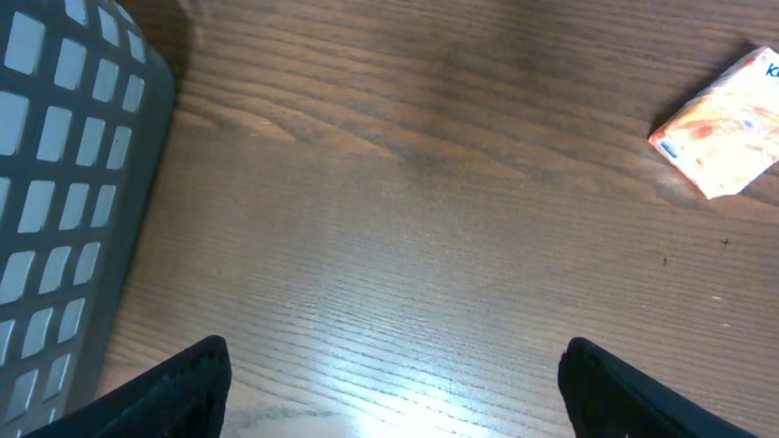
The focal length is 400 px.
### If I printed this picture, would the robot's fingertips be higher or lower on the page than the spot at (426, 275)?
Lower

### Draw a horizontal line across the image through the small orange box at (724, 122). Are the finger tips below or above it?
Below

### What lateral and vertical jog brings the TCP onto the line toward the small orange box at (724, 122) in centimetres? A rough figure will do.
Right by 19 cm; up by 2 cm

